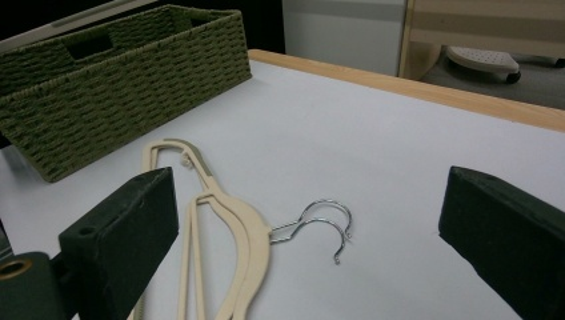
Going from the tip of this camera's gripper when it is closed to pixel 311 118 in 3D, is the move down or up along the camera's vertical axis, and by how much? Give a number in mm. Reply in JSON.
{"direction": "up", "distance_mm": 69}

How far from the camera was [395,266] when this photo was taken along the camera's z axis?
0.240 m

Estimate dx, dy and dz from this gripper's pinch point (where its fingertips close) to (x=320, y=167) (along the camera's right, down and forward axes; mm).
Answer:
(37, 3, 234)

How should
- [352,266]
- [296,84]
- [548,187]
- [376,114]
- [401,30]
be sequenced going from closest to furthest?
[352,266] → [548,187] → [376,114] → [296,84] → [401,30]

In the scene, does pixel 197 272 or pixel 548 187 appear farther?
pixel 548 187

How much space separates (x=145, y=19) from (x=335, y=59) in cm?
126.1

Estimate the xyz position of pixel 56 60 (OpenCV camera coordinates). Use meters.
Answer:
(-0.426, -0.187, 0.543)

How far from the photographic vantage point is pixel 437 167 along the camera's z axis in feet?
1.054

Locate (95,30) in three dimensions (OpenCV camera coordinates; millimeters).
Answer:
(-365, -254, 562)

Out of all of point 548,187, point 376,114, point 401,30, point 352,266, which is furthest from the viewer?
point 401,30

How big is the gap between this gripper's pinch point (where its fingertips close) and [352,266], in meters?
0.165

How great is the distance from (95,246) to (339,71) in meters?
0.589

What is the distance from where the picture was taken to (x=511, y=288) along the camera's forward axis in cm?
7.0

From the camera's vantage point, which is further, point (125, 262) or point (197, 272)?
point (197, 272)

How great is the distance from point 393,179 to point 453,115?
0.517 feet

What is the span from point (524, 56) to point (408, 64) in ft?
2.943

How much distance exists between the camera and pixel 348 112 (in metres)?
0.431

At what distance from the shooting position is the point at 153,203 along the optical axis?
7.7 centimetres

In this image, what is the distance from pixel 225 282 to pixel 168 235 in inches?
7.24

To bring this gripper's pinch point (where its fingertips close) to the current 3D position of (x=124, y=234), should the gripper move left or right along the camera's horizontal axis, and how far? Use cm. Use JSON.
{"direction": "left", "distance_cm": 4.4}

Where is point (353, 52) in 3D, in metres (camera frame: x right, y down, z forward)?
(0.397, -0.591, 1.596)

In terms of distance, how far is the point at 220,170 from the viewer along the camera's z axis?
0.365 m

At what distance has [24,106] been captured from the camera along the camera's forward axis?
337 millimetres

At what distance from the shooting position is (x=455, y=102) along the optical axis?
0.451 m

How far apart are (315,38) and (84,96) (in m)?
1.529

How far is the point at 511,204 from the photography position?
0.068 meters
